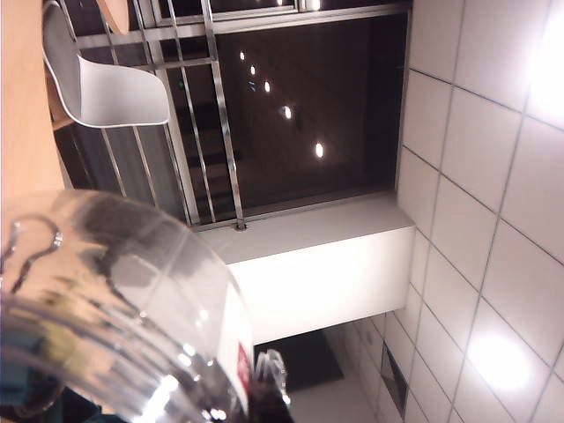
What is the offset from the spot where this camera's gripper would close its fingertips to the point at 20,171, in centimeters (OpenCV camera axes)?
(-28.7, -8.0, 35.1)

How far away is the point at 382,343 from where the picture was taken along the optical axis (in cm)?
397.0

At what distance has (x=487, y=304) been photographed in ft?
7.869

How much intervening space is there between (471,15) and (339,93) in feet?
3.794

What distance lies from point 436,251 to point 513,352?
2.619 ft

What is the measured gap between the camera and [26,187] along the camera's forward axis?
0.454m

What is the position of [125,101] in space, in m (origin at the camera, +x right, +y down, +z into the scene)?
(-0.770, -0.517, 1.919)

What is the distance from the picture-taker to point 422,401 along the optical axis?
11.303 ft

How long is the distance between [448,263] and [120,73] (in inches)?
90.66

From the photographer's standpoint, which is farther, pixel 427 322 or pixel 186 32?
pixel 427 322

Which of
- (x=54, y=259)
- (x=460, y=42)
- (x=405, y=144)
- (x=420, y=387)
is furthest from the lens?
(x=420, y=387)

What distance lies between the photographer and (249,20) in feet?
9.018

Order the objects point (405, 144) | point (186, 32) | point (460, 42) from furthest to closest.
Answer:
point (405, 144) → point (186, 32) → point (460, 42)

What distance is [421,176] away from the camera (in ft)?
9.431

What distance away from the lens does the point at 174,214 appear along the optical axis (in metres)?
3.450

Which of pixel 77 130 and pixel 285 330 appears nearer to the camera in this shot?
pixel 77 130

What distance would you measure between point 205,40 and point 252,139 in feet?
2.600

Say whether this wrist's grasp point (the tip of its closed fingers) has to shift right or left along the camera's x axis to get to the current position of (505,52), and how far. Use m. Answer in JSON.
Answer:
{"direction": "right", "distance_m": 1.075}

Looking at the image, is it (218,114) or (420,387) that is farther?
(420,387)

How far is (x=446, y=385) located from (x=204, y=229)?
2.291 metres

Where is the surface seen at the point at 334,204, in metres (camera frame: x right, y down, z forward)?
(0.421, -0.048, 3.557)

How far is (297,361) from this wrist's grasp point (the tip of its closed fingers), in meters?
4.984

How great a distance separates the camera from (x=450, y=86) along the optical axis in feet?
7.906

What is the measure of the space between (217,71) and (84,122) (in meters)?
1.280

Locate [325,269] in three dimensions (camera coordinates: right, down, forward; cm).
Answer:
(31.2, 47.8, 324.3)

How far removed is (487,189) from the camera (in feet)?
7.352

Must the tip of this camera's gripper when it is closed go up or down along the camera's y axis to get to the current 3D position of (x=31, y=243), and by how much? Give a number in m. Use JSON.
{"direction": "up", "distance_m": 0.030}
